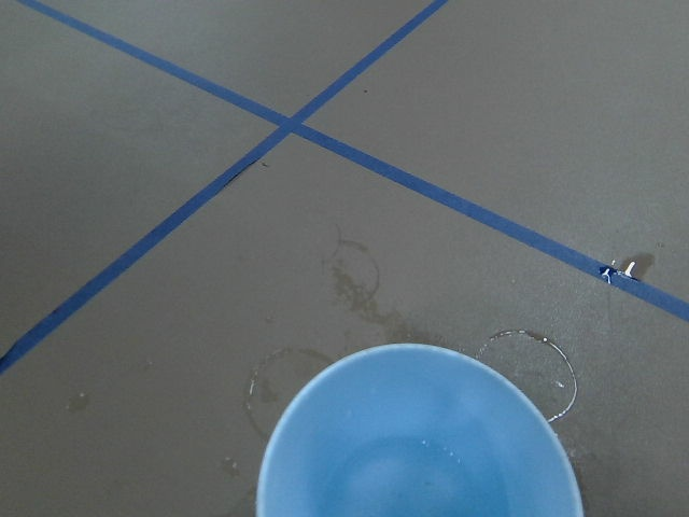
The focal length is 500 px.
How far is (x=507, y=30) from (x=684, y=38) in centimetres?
12.8

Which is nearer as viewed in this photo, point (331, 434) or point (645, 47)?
point (331, 434)

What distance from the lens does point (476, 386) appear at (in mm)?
148

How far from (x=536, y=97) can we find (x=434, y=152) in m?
0.09

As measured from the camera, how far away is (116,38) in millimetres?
405

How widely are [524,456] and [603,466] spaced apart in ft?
0.25

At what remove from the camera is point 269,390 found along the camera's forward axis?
0.726 ft

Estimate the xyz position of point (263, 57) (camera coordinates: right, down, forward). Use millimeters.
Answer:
(-62, -151, 377)

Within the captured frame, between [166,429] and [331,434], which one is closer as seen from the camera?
[331,434]

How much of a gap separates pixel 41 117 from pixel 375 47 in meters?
0.24

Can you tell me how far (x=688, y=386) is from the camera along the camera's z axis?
213 mm

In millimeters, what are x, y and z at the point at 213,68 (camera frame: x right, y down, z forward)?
(-98, -141, 371)

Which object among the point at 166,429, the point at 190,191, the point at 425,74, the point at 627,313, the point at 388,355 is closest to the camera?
the point at 388,355

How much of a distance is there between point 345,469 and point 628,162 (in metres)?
0.24

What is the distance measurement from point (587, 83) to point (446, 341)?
0.23 m

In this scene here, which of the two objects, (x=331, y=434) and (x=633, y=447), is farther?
(x=633, y=447)

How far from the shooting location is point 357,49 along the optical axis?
377mm

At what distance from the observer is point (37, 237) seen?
0.28m

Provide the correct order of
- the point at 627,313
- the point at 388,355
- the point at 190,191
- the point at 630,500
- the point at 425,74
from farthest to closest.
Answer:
the point at 425,74, the point at 190,191, the point at 627,313, the point at 630,500, the point at 388,355

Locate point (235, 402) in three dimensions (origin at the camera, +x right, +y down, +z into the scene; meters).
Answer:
(-0.048, 0.064, 0.219)

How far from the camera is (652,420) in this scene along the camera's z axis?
8.10 inches

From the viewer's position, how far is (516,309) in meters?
0.24

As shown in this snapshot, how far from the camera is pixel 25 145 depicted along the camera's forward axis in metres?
0.33
